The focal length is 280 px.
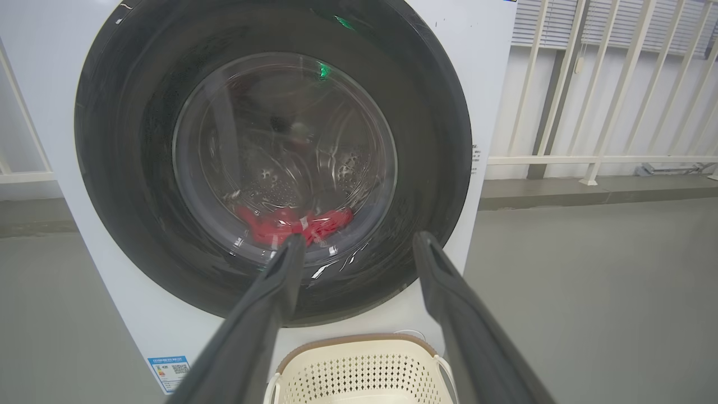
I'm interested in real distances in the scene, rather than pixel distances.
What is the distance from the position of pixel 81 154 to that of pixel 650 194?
228.7 cm

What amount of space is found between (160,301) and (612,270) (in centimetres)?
136.3

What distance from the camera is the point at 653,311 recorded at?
0.79 meters

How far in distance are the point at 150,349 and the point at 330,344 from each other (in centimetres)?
32.8

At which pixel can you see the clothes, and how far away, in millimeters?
(292, 223), 497 millimeters

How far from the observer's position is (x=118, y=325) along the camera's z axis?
2.367ft

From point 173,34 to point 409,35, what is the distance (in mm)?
246

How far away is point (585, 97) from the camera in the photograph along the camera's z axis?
4.562ft

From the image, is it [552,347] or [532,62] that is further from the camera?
[532,62]

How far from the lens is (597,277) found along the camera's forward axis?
3.070ft

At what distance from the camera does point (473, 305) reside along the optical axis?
0.226 feet

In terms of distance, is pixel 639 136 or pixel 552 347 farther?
pixel 639 136

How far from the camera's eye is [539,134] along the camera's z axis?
152.7cm

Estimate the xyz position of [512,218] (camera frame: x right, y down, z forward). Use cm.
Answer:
(76.3, 0.2, 135.1)

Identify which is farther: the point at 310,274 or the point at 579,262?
the point at 579,262

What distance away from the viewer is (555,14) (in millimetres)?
1174

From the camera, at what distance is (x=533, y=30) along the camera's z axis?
48.07 inches

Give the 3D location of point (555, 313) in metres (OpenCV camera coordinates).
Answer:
(0.581, 0.281, 0.792)
